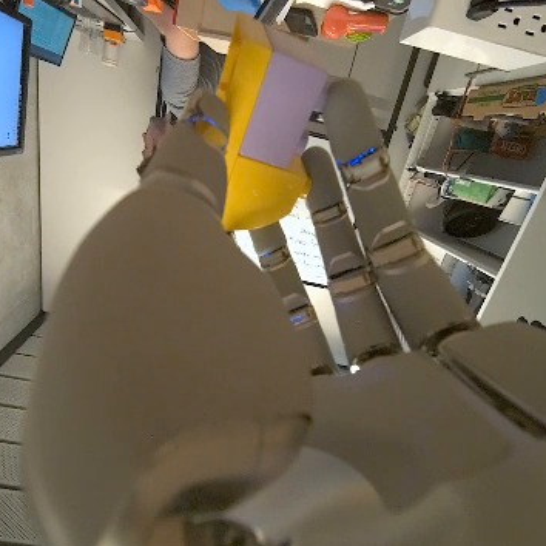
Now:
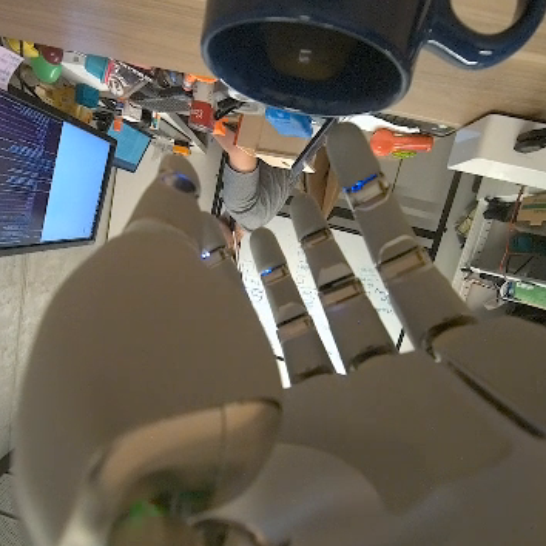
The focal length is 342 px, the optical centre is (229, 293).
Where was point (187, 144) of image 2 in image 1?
[119, 28]
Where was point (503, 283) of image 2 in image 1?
[444, 180]
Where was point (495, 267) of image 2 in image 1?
[439, 165]
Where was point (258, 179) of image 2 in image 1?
[200, 68]
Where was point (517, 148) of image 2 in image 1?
[469, 15]
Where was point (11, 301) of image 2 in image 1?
out of view
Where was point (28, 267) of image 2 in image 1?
out of view
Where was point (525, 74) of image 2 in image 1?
out of view
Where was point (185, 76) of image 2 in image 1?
out of view
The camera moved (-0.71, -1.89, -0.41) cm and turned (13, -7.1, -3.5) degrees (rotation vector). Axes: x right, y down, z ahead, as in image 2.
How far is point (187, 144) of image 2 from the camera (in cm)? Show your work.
Match in image 1: (119, 28)
Lens distortion: small, but non-square pixels can throw off triangulation
Estimated depth ~ 186.1 cm
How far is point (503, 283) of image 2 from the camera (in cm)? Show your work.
Match in image 1: (444, 180)
Lens distortion: small, but non-square pixels can throw off triangulation
Estimated depth ~ 161.8 cm
